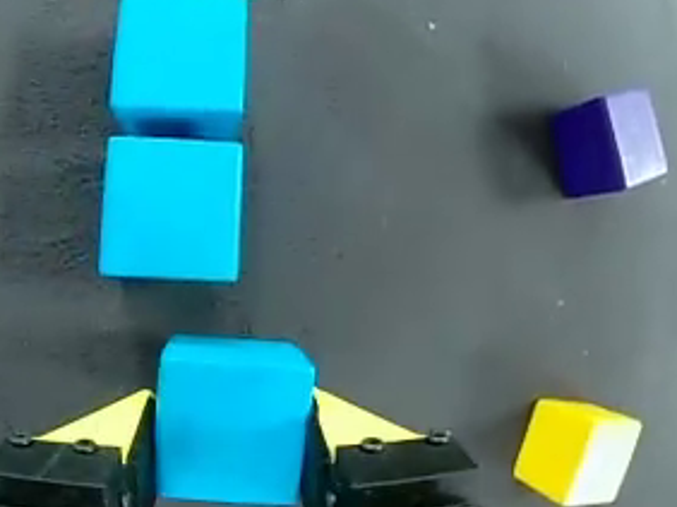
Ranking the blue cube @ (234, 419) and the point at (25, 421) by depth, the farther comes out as the point at (25, 421).
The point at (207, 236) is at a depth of 104mm.
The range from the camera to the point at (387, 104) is 149mm.
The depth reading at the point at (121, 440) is 78mm.
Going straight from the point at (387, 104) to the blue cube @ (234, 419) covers 101mm.
